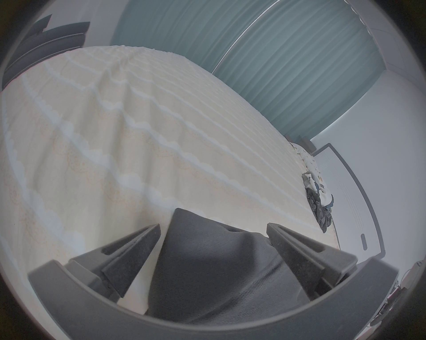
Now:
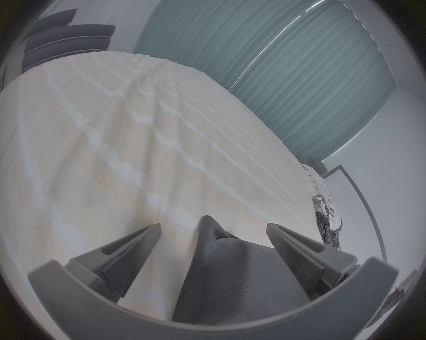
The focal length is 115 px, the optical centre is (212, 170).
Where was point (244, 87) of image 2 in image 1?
[227, 68]
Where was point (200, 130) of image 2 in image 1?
[174, 111]
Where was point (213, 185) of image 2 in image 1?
[187, 163]
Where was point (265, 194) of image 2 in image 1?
[247, 170]
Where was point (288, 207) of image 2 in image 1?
[275, 183]
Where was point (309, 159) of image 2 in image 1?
[298, 138]
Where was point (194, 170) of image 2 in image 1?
[166, 149]
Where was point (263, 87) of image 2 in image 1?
[247, 67]
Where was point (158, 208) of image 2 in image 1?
[127, 186]
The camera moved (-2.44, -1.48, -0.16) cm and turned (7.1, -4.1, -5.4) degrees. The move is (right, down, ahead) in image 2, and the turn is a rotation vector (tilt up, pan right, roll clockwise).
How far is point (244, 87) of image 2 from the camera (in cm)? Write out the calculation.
Match in image 1: (227, 68)
Lens distortion: too large to triangulate
Estimated depth ≈ 115.3 cm
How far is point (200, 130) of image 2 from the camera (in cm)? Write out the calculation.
Match in image 1: (174, 111)
Lens distortion: too large to triangulate
Estimated depth ≈ 22.0 cm
